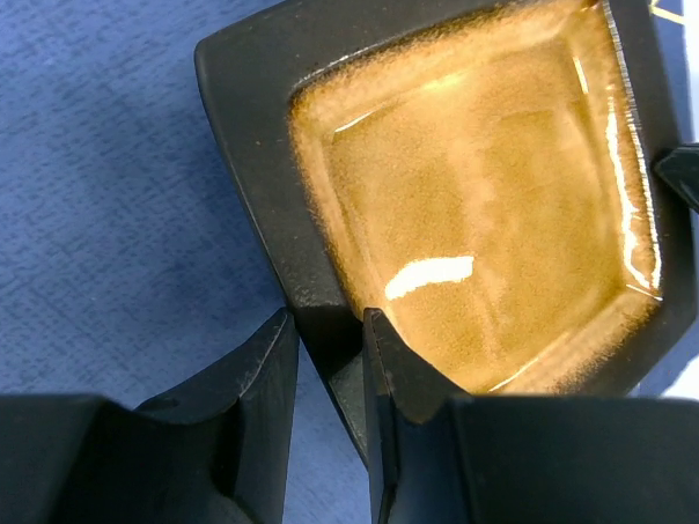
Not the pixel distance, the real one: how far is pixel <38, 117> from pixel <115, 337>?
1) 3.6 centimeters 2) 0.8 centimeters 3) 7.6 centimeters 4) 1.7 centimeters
3) 7.6 centimeters
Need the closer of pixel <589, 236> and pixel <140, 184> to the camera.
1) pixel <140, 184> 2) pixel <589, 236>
1) pixel <140, 184>
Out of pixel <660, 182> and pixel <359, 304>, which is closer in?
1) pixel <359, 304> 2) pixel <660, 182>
1) pixel <359, 304>
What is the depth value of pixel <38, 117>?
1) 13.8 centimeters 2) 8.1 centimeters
1) 13.8 centimeters
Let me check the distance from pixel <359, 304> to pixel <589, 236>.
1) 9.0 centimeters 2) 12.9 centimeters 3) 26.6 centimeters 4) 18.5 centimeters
2) 12.9 centimeters
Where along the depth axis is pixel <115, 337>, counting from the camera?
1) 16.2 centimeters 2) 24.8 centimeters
1) 16.2 centimeters
